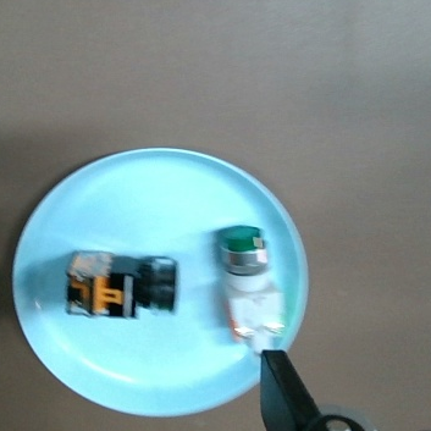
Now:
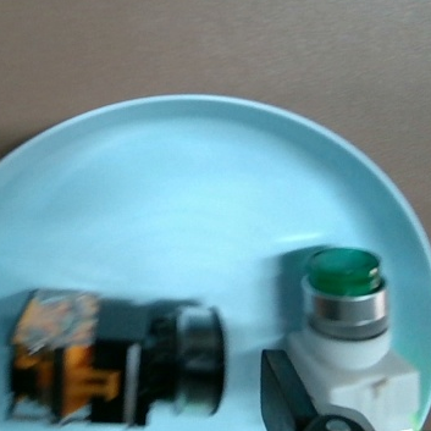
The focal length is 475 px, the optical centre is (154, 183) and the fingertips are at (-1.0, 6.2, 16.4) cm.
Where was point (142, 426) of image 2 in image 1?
[134, 318]
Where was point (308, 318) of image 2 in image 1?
[223, 264]
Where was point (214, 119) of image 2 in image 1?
[173, 157]
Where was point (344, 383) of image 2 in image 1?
[241, 297]
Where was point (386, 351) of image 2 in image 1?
[266, 281]
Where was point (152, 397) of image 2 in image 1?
[138, 303]
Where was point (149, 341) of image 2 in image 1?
[138, 275]
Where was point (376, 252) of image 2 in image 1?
[261, 228]
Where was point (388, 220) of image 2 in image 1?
[267, 212]
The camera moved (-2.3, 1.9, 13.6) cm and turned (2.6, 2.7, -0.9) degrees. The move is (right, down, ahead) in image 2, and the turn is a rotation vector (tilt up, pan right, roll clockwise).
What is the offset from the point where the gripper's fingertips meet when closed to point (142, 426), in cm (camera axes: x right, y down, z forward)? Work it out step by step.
Match in image 1: (134, 318)
Lens distortion: small
Corrected for the turn = (134, 318) rotated by (-2.6, -2.7, 0.9) degrees = (109, 342)
Shift in y = 342 − 426 = -84 px
Pixels from centre = 342 − 183 = 159 px
Depth = (focal length × move down − pixels from centre × move ahead) / shift = (475 × 1.9 − 159 × 13.6) / (-84) = (902.5 − 2162.4) / (-84) = -1259.9 / (-84) = 15.0 cm
Right of the camera = (x − centre x) × depth / focal length = (142 − 154) × 15.0 / 475 = -0.4 cm
Down from the camera = (y − centre y) × depth / focal length = (426 − 183) × 15.0 / 475 = 7.7 cm
Offset = (right, down, depth) − fingertips = (-0.4, 7.7, 15.0) − (-1.0, 6.2, 16.4) = (0.6, 1.5, -1.4) cm
If I closed now, would that point be between the fingertips? maybe
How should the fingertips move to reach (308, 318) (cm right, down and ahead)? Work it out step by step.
Match in image 1: (223, 264)
Lens distortion: small
Corrected for the turn = (223, 264) rotated by (-2.6, -2.7, 0.9) degrees = (199, 287)
Shift in x = 199 − 308 = -109 px
Pixels from centre = 199 − 154 = 45 px
Depth = (focal length × move right − pixels from centre × move ahead) / shift = (475 × (-2.3) − 45 × 13.6) / (-109) = (-1092.5 − 612) / (-109) = -1704.5 / (-109) = 15.6 cm
Right of the camera = (x − centre x) × depth / focal length = (308 − 154) × 15.6 / 475 = 5.1 cm
Down from the camera = (y − centre y) × depth / focal length = (318 − 183) × 15.6 / 475 = 4.4 cm
Offset = (right, down, depth) − fingertips = (5.1, 4.4, 15.6) − (-1.0, 6.2, 16.4) = (6.1, -1.8, -0.8) cm
If I closed now, would that point be between the fingertips? no
